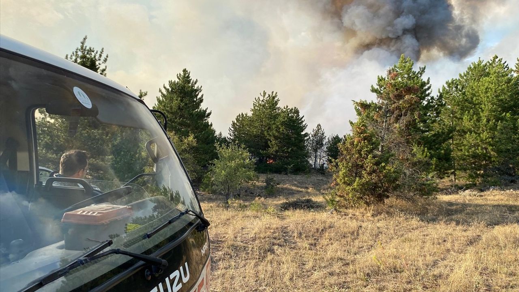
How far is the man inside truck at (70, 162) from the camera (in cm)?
152.1
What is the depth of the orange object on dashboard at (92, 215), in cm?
119.1
